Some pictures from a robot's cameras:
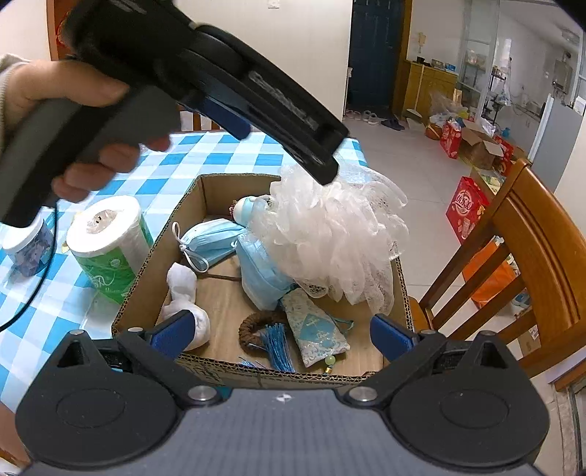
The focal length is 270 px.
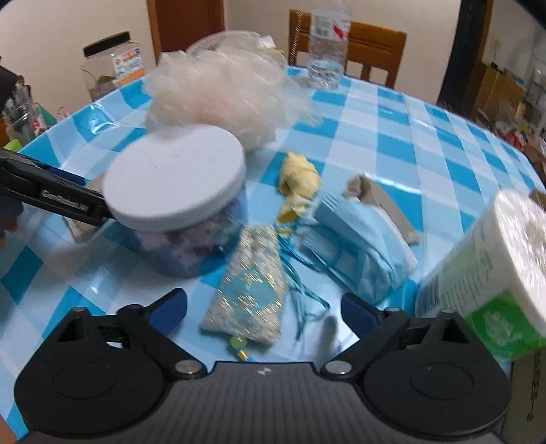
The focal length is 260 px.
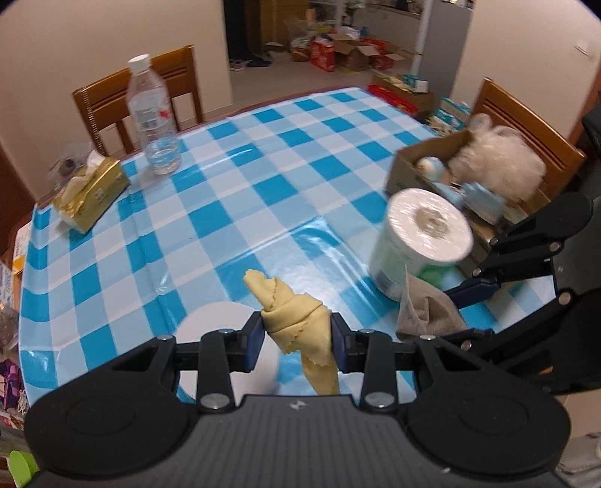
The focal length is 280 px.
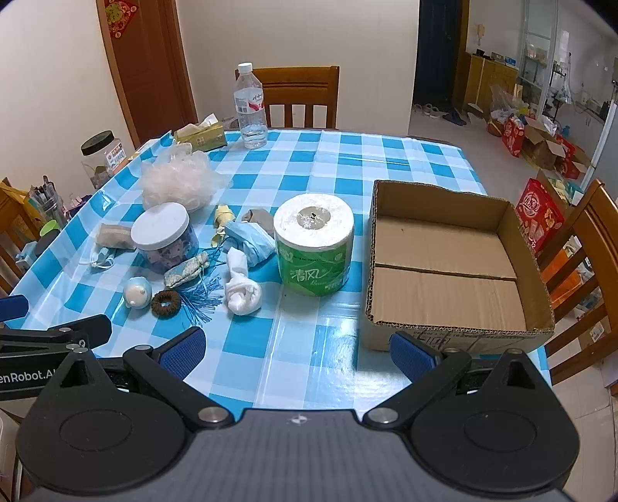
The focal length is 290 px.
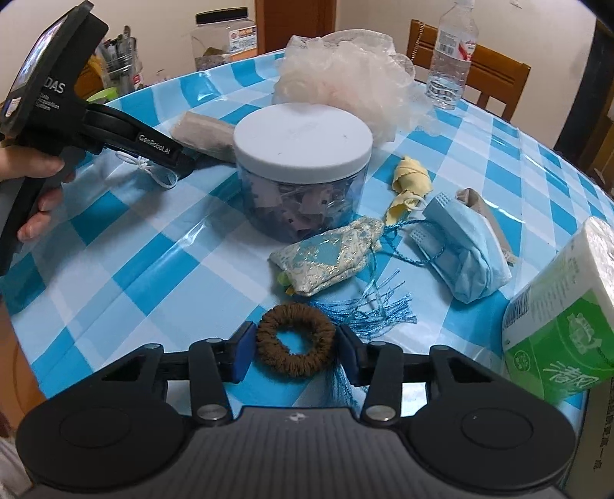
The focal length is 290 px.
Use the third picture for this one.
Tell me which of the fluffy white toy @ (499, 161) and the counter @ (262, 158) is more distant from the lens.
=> the counter
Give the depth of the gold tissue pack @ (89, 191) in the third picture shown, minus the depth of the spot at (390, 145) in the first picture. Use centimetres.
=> -207.4 cm
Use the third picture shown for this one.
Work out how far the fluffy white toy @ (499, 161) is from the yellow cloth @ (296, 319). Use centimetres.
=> 38.7 cm
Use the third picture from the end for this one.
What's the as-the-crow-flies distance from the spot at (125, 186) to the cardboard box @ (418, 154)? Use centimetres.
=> 50.3 cm
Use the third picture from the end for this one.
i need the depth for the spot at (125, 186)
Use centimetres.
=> 42.5 cm
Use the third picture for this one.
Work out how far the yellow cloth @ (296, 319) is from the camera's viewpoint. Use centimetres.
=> 13.8 cm
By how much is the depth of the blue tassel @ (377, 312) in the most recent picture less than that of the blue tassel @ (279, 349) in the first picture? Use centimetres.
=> 6.1 cm
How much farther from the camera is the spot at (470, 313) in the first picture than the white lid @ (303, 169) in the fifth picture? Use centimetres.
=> 94.3 cm
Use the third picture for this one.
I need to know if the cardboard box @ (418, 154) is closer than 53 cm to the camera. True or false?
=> true
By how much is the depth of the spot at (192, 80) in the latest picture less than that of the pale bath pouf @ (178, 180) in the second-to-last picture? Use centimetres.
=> 8.9 cm
